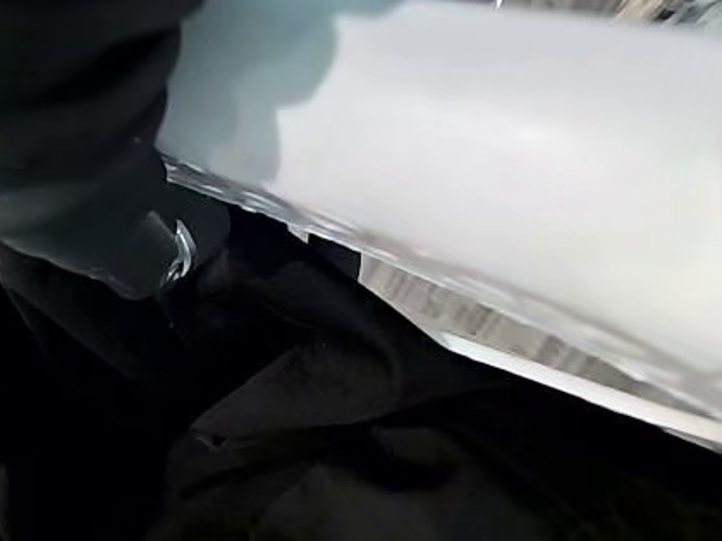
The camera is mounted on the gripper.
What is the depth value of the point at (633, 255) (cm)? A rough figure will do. 7
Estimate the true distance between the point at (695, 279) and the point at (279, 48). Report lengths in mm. 56
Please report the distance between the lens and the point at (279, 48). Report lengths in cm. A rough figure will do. 7
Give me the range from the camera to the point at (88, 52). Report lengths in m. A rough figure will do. 0.06
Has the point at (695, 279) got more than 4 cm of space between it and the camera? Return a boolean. true
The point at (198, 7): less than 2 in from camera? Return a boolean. false
